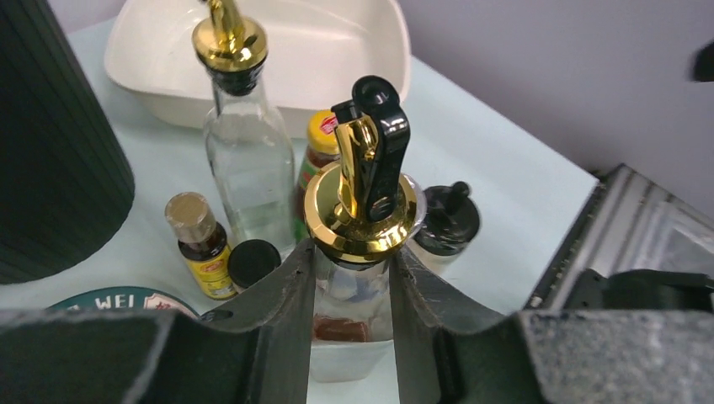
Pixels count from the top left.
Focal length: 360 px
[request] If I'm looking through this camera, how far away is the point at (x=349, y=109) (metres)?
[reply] About 0.091 m
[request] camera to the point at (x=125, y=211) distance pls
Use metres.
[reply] About 0.385 m
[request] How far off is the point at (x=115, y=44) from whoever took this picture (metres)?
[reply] About 0.416 m
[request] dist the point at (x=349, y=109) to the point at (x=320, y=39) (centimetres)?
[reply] About 55.8 cm
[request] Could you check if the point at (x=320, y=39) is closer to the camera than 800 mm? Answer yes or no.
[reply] Yes
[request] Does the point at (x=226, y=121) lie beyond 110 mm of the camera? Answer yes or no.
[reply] Yes
